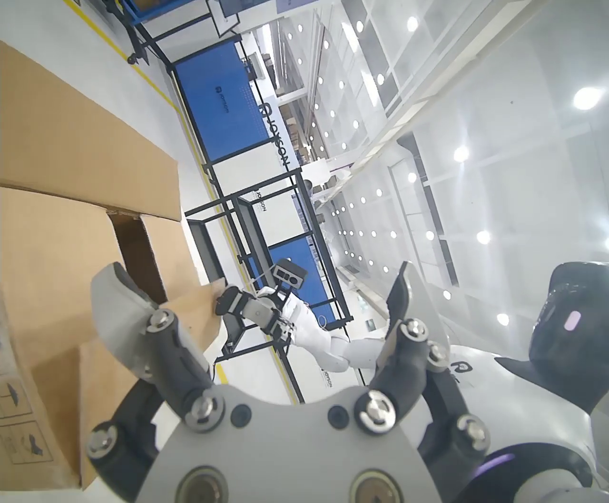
[INFO] the point at [231, 60] distance from lens: 9.8 feet
[INFO] viewer distance to the box located at [71, 213]: 0.7 feet
[INFO] less depth (the point at [341, 115] vs the point at [198, 114]): the point at [198, 114]
[INFO] deeper of the point at [274, 244] and the point at [464, 217]: the point at [464, 217]
[INFO] depth to the point at [389, 160]: 17.7 feet
[INFO] depth reading for the point at [232, 114]: 10.1 feet
[INFO] the point at [389, 160] to the box located at [71, 213] dist: 20.4 feet
[INFO] distance the point at [464, 217] to the point at [198, 114]: 19.1 feet
